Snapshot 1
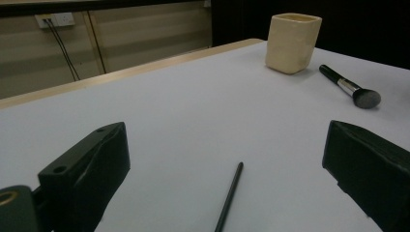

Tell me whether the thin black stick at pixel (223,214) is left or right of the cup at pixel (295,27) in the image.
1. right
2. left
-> 2.
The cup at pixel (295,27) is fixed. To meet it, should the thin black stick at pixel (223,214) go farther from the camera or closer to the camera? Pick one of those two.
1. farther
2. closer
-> 1.
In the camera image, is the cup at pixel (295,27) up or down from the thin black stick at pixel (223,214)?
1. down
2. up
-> 2.
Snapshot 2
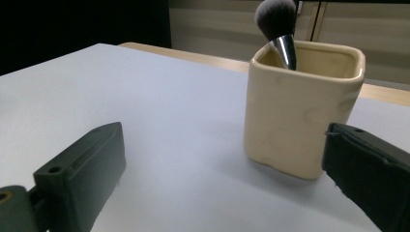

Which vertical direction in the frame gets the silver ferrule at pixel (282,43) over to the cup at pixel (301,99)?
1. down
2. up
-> 1.
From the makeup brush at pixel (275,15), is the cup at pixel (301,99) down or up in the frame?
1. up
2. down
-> 2.
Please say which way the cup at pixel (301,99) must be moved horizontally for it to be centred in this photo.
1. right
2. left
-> 2.
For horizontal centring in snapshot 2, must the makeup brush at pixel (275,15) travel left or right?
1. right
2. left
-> 2.
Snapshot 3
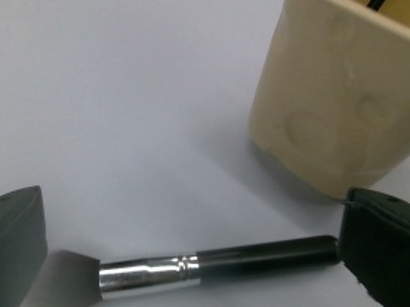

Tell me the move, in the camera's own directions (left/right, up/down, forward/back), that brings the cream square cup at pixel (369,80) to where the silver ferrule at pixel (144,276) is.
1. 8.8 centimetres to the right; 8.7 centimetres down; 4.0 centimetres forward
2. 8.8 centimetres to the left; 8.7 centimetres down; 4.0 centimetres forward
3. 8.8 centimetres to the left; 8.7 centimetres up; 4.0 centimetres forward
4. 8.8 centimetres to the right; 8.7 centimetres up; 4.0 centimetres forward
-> 2.
